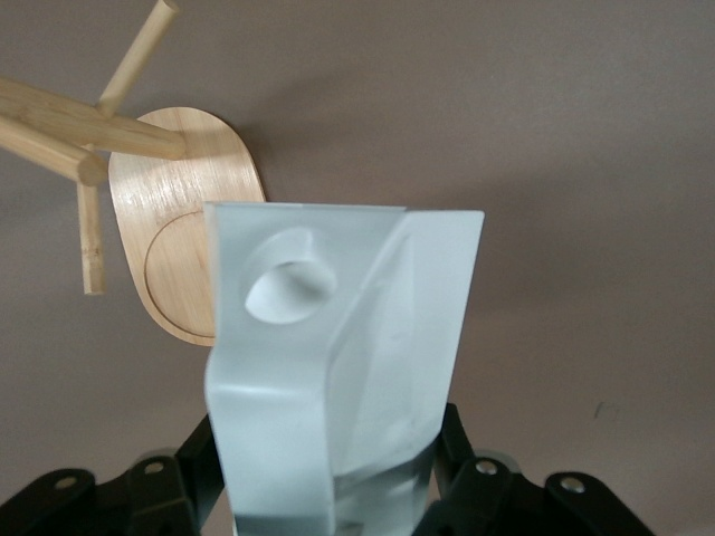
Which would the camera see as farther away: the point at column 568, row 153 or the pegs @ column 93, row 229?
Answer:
The point at column 568, row 153
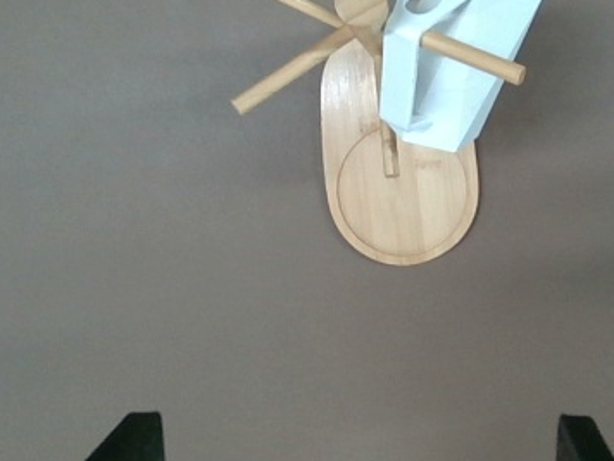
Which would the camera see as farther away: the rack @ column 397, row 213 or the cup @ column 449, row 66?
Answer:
The rack
